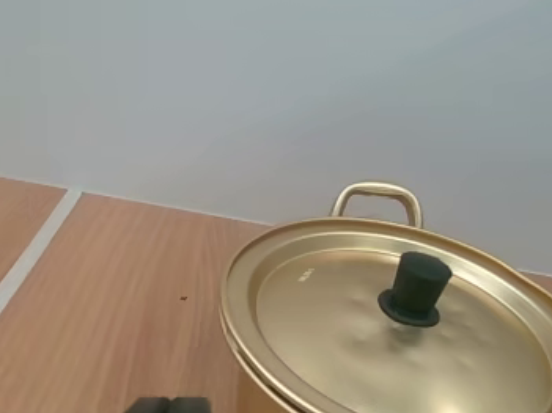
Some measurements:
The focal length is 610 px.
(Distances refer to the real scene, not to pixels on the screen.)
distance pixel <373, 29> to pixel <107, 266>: 23.2cm
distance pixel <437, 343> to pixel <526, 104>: 24.0cm
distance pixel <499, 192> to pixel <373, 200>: 9.2cm
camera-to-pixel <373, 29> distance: 41.4cm
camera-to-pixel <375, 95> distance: 43.5cm
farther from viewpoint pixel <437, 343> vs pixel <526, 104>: pixel <526, 104>
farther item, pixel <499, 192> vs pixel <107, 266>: pixel <499, 192>
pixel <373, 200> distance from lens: 47.4cm
